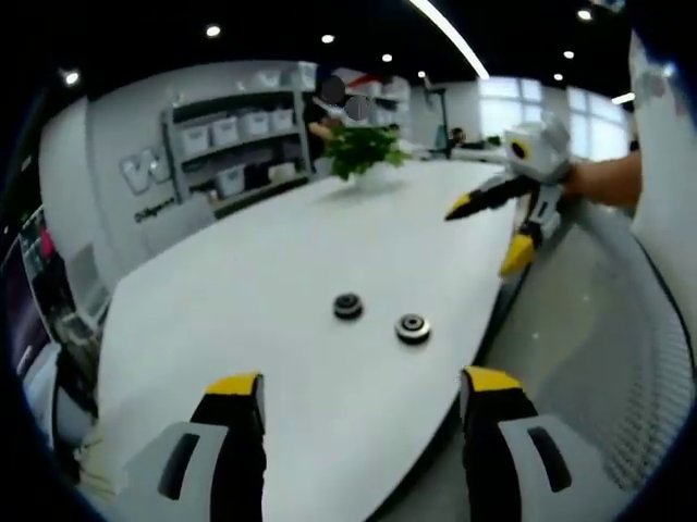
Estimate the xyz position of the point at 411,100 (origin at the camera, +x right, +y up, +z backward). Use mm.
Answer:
(1201, 3734, -4103)

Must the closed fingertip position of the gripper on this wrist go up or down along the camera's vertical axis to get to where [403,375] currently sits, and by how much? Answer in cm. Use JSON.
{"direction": "down", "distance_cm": 6.1}

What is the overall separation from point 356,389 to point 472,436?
0.179m

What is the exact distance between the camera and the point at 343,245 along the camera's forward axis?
532mm

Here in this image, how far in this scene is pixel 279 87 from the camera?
1.760 m

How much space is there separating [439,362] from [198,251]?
2.624ft

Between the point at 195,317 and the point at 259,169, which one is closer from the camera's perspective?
the point at 195,317

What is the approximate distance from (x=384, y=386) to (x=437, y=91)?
7.713 ft

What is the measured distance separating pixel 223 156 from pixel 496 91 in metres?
4.941

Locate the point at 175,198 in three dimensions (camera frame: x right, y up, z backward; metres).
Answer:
(-1.964, 0.743, -1.851)

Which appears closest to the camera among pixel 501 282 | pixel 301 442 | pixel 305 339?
pixel 301 442

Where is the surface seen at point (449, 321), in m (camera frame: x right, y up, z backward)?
(0.123, -0.073, -0.287)

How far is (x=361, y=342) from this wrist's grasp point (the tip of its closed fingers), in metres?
0.169

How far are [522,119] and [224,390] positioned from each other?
17.262ft

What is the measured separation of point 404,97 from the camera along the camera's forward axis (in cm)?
359.5

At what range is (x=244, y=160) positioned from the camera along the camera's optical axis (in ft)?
7.745

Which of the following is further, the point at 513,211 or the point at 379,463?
the point at 513,211

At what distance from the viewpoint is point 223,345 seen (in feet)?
0.971

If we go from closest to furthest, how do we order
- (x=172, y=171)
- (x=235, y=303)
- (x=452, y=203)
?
(x=235, y=303), (x=452, y=203), (x=172, y=171)

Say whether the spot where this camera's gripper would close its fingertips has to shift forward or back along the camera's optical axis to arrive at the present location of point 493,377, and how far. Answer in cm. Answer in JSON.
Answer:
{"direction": "back", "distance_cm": 2.6}

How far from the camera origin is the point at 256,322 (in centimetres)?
33.6

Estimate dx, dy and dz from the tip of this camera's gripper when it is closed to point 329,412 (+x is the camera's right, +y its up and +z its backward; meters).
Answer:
(-0.032, -0.090, -0.086)

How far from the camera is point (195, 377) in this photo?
0.240 metres

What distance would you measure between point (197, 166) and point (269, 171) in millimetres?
857

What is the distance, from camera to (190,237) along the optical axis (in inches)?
34.57

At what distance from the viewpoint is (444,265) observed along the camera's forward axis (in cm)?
40.1

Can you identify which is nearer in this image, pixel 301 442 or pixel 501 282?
pixel 301 442
